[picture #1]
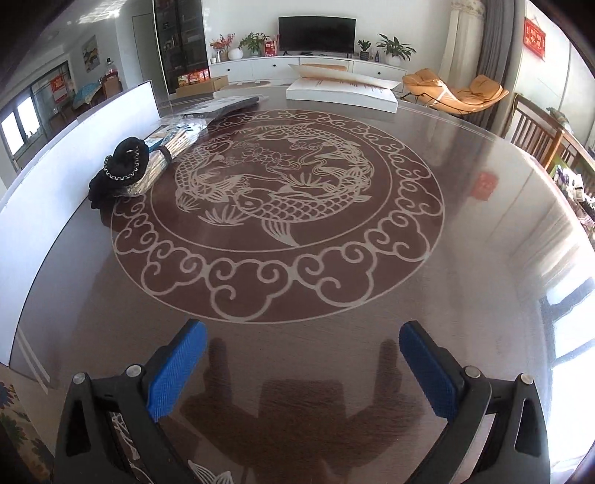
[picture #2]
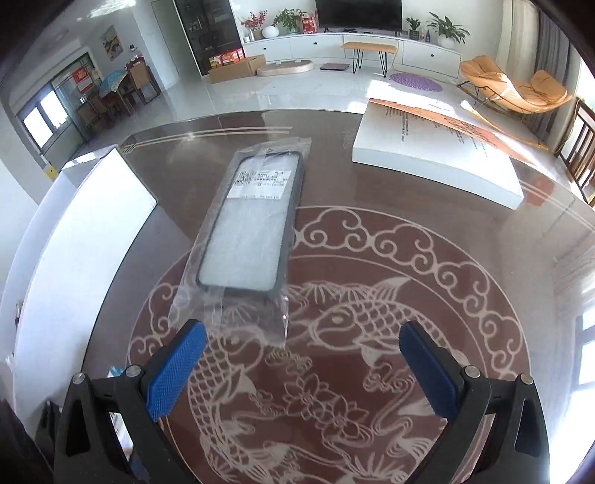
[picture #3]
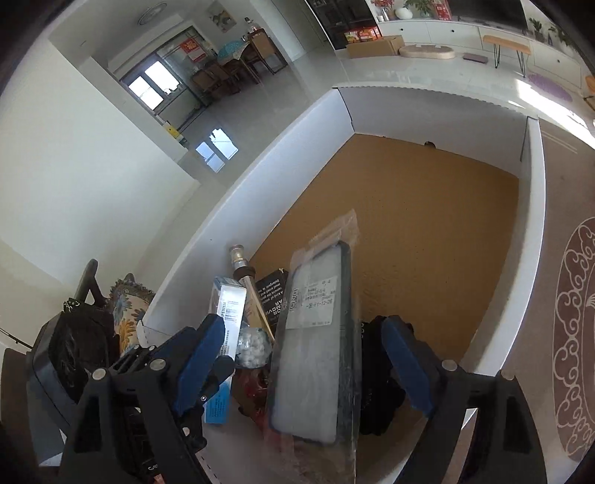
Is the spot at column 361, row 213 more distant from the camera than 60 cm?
nope
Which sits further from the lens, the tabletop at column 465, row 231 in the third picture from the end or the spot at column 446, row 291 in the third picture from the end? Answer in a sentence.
The tabletop at column 465, row 231 in the third picture from the end is further away.
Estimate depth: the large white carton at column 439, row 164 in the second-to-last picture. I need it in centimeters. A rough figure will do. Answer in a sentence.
The large white carton at column 439, row 164 in the second-to-last picture sits about 19 cm away.
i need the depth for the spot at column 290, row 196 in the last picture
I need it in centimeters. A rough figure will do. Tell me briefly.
Looks like 33 cm.
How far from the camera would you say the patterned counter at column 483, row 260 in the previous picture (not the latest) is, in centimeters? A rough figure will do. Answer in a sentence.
The patterned counter at column 483, row 260 in the previous picture (not the latest) sits about 16 cm away.
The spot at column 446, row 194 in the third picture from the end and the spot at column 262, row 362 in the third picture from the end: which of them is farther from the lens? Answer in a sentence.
The farther one is the spot at column 446, row 194 in the third picture from the end.
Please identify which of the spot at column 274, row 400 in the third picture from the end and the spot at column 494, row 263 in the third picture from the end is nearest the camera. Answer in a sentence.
It's the spot at column 274, row 400 in the third picture from the end.
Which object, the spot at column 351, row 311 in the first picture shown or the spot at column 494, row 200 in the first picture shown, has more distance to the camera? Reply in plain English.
The spot at column 494, row 200 in the first picture shown, I'd say.
